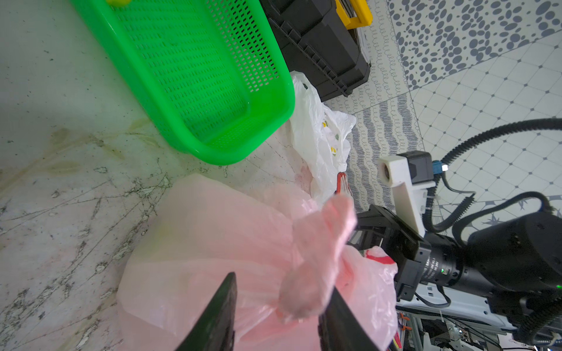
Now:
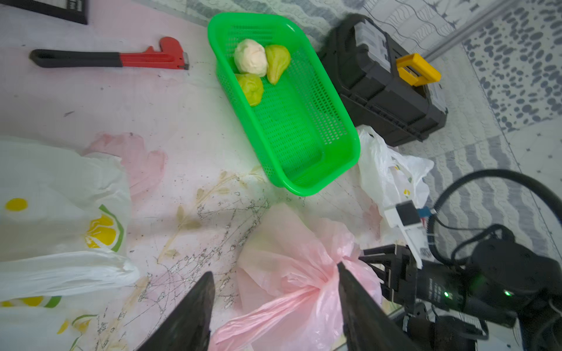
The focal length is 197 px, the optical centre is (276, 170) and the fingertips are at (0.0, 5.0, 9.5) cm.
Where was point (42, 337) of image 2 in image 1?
out of view
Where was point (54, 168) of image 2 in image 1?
out of view
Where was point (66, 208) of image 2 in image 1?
out of view
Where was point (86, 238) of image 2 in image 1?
out of view
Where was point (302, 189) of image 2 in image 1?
[223, 155]
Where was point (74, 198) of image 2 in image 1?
out of view
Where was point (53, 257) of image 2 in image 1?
out of view
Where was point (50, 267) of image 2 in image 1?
out of view
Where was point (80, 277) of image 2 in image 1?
out of view
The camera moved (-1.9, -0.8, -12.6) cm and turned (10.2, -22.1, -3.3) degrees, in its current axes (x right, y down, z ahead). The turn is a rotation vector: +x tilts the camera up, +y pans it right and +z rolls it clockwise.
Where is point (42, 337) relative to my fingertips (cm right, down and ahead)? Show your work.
In image 1: out of view, so can't triangulate
Depth by eye ~ 15.8 cm
Right of the camera ~ -18.8 cm
Down from the camera ~ 12.6 cm
Offset = (right, down, depth) - fingertips = (-18.8, 12.6, 15.8) - (0.0, 5.0, 9.5) = (-18.8, 7.6, 6.3) cm
If I closed now, would that point be between the fingertips? no
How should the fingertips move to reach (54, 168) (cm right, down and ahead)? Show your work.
In image 1: out of view, so can't triangulate
Depth by eye ~ 18.8 cm
Right of the camera = (x - centre x) * depth / focal length = (54 - 276) * 18.8 / 197 = -21.2 cm
Down from the camera = (y - centre y) * depth / focal length = (168 - 170) * 18.8 / 197 = -0.2 cm
Offset = (right, down, depth) - fingertips = (-21.2, -0.2, 18.8) - (0.0, 5.0, 9.5) = (-21.2, -5.2, 9.3) cm
If I closed now, would that point be between the fingertips? no
